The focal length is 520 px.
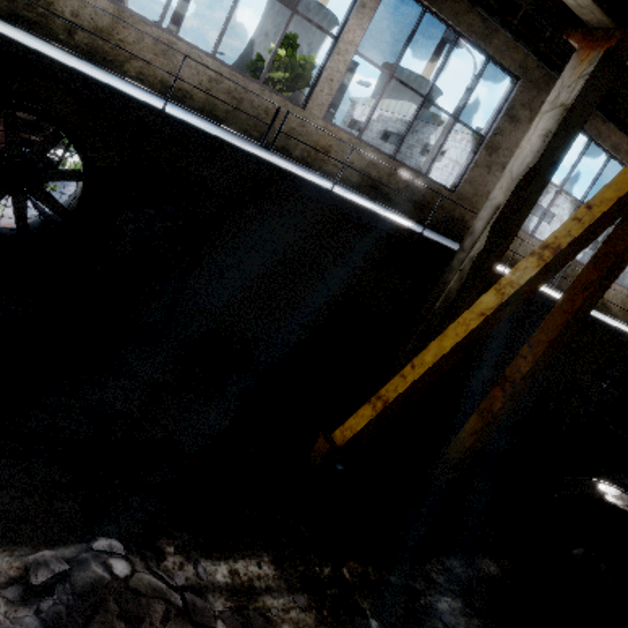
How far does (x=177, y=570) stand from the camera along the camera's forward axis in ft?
18.4

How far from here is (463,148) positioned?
3854cm

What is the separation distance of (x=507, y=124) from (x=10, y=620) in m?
11.4

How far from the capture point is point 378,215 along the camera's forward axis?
7703 millimetres

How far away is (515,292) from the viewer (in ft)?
23.3

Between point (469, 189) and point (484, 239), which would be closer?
point (484, 239)

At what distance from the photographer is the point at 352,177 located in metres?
10.1

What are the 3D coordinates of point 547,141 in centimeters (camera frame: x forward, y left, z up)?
(766, -341, 258)

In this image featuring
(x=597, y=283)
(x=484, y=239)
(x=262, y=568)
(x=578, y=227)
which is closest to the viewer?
(x=262, y=568)

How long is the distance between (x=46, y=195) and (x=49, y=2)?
2814 mm

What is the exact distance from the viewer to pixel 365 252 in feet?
36.3

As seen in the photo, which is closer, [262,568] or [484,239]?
[262,568]

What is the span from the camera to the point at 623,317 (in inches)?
639

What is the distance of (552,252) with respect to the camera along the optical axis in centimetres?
693

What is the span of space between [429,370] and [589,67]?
4.91m

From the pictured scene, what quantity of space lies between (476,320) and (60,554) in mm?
5628

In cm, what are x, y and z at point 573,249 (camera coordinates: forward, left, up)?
(692, -336, 90)

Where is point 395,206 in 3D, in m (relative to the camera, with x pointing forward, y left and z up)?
(10.82, -1.66, 2.31)

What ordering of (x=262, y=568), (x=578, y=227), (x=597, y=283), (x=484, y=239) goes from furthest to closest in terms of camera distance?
(x=484, y=239), (x=597, y=283), (x=578, y=227), (x=262, y=568)

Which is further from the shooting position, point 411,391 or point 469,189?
point 469,189

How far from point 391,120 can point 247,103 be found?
135 feet

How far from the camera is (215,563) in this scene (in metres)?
5.93

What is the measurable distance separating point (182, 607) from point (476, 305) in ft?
16.8
